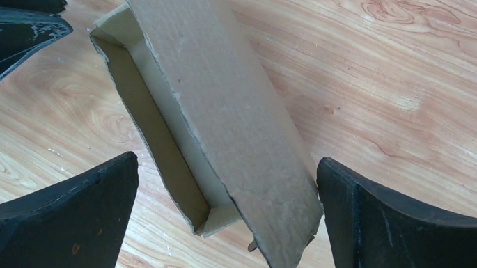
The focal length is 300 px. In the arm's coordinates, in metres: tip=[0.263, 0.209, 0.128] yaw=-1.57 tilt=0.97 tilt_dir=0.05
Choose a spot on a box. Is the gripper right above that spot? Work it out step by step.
Box: pixel (236, 163)
Spot straight below the gripper: (226, 159)
Gap right in the picture ≈ 0.010 m
Gap up in the picture ≈ 0.000 m
Picture right, in the arm's axes = (cos(yaw), sin(yaw)) = (cos(-1.57), sin(-1.57)) = (0.001, -1.000)
Picture up, in the arm's axes = (-sin(yaw), cos(yaw)) = (1.000, 0.001)
Move = gap right × picture right + gap up × picture up = 0.010 × (0.001, -1.000) + 0.000 × (1.000, 0.001) = (0.000, -0.010) m
Target = tip + move = (0.263, 0.209) + (0.000, -0.010) = (0.263, 0.199) m
Length of the move = √(0.000² + (-0.010)²) = 0.010 m
Lined up (within 0.02 m)? 0.010 < 0.02, so yes
